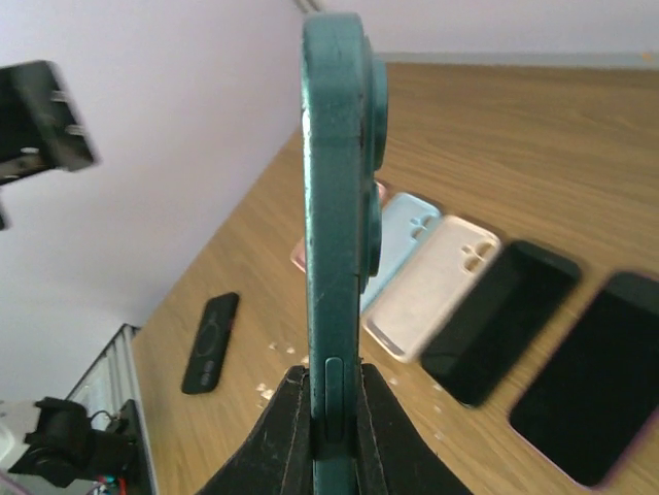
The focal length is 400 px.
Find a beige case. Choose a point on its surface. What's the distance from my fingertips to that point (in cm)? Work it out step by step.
Where the fingertips would meet: at (333, 387), depth ~ 9.6 cm
Beige case: at (417, 303), depth ~ 40.3 cm
Forward = object depth - fingertip depth = 40.3 - 9.6 = 30.7 cm
Right of the fingertips ~ 8.6 cm
Down from the fingertips ~ 2.2 cm
Distance = sqrt(forward**2 + right**2 + down**2) = sqrt(30.7**2 + 8.6**2 + 2.2**2) = 32.0 cm
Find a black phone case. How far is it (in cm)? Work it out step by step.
Location: (488, 332)
Opposite edges: (445, 388), (550, 252)
Span in the image = sqrt((550 - 445)**2 + (388 - 252)**2) = 172 px
True span ~ 14.6 cm
Depth = focal length * true span / span in the image = 400 * 14.6 / 172 = 34.0 cm
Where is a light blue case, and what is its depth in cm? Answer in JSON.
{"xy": [410, 219], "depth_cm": 46.9}
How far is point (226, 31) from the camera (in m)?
0.72
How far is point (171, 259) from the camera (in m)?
0.82
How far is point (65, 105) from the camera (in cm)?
24.9
